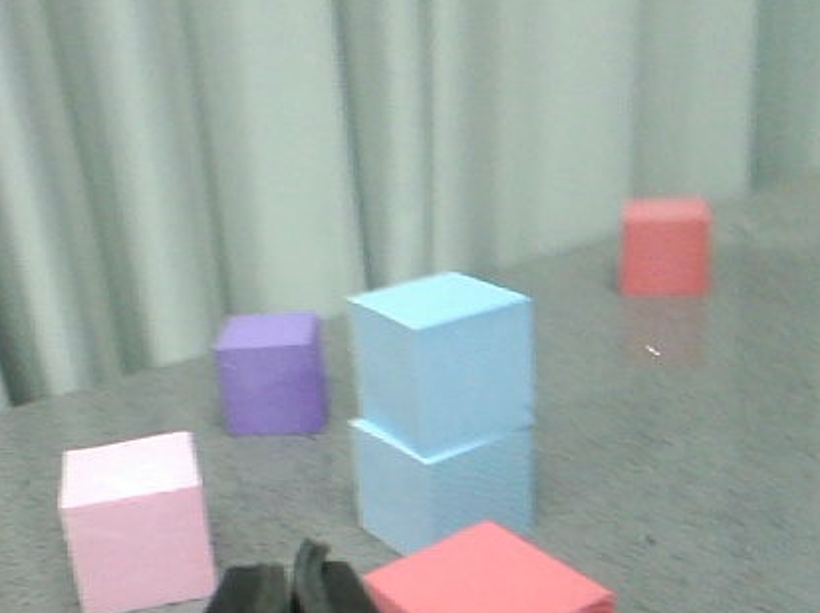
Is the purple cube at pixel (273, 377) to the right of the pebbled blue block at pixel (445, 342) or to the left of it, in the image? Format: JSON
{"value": "left"}
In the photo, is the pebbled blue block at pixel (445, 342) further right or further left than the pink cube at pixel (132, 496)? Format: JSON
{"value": "right"}
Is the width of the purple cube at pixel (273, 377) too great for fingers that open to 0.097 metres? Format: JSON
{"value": false}
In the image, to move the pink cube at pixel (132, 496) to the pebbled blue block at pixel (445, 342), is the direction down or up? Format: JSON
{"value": "up"}
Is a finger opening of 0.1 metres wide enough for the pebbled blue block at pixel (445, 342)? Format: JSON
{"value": true}
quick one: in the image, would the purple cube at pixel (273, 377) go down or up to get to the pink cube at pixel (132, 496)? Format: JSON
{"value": "down"}
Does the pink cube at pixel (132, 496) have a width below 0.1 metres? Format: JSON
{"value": true}
